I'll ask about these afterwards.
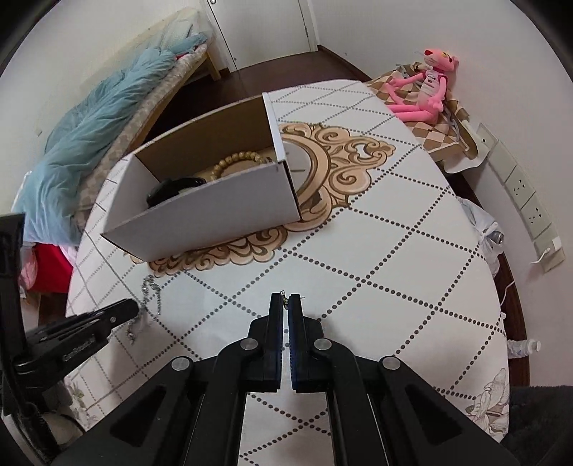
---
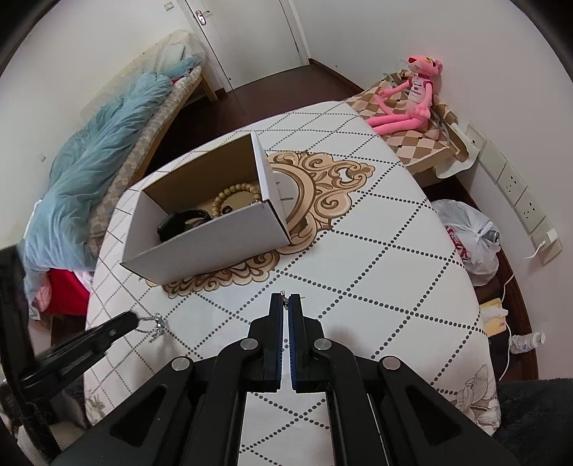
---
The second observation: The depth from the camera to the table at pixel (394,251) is 19.0 centimeters.
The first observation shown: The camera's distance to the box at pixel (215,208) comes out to 15.9 centimeters.
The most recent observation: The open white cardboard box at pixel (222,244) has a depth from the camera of 20.2 centimeters.
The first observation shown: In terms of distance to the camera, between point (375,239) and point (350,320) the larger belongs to point (375,239).
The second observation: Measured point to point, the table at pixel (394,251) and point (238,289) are 15.9 centimeters apart.
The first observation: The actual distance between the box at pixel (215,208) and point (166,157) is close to 14.2 centimeters.
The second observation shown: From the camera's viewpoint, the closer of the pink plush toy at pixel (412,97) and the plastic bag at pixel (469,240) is the plastic bag.
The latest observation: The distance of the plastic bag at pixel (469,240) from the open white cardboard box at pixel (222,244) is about 54.2 centimeters.
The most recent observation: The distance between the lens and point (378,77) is 80.7 centimeters.
